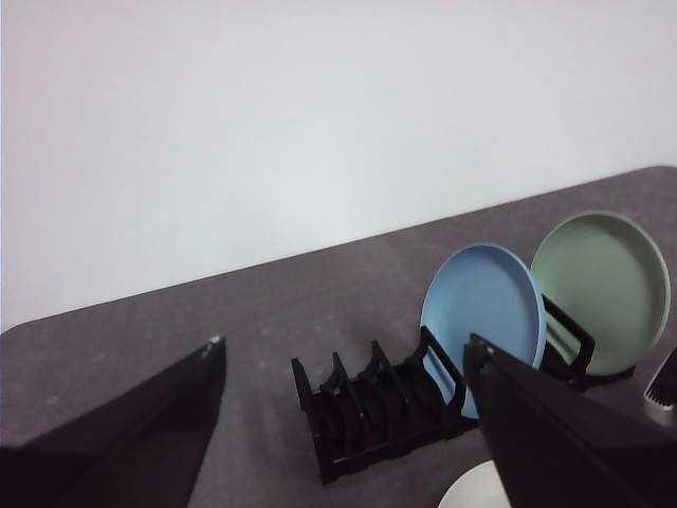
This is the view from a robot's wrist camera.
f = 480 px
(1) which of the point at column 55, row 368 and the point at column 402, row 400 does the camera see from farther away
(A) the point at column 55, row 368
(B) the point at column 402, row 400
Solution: A
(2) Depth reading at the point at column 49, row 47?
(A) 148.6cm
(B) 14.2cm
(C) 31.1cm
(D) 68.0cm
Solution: D
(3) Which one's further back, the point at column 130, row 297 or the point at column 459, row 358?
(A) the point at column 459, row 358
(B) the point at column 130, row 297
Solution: B
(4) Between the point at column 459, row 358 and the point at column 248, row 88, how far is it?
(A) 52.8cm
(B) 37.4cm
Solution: A
